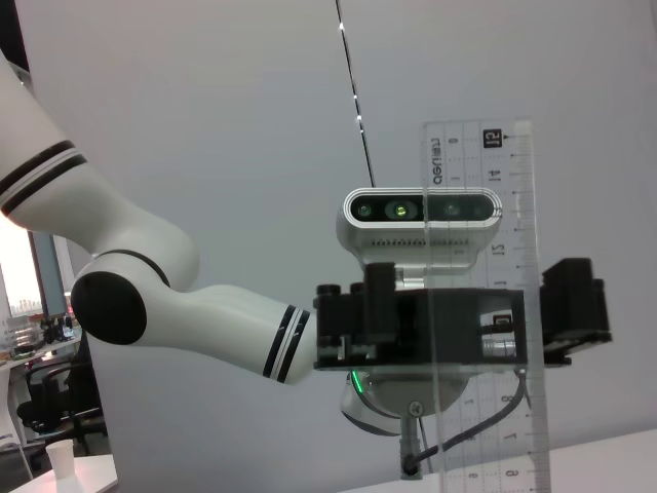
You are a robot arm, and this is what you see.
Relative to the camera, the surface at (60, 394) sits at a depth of 3656 mm.
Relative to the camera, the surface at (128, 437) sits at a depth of 809 mm.
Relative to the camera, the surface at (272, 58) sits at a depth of 795 mm.
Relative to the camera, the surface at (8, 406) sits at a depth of 3654 mm.
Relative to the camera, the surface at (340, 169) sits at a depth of 801 mm.
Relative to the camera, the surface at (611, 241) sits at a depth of 812 mm.
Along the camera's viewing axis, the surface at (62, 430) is 3654 mm out.
